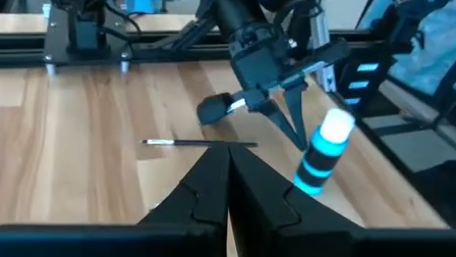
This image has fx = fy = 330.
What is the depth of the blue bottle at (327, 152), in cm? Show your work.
Actual size ~ 3.1 cm
Edges: (310, 142), (338, 159)
Apparent size = sqrt((338 - 310)**2 + (159 - 142)**2) = 33 px
Depth = focal length * actual size / apparent size = 330 * 3.1 / 33 = 31.0 cm
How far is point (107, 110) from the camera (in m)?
0.43
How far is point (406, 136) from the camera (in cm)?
185.3
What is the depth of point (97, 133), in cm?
39.8
